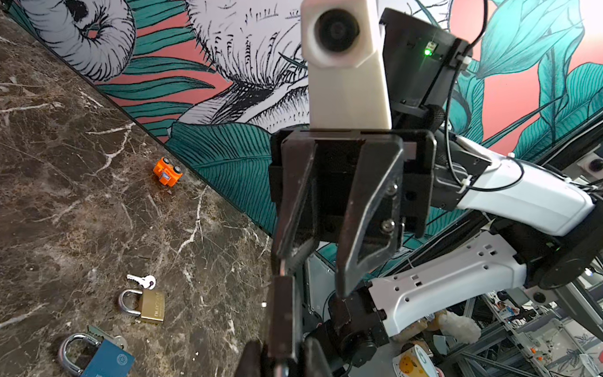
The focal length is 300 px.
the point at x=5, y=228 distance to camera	272 mm
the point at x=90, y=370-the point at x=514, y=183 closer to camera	the point at x=90, y=370
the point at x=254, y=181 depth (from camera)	697 mm
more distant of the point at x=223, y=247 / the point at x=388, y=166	the point at x=223, y=247
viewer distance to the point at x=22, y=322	240 mm
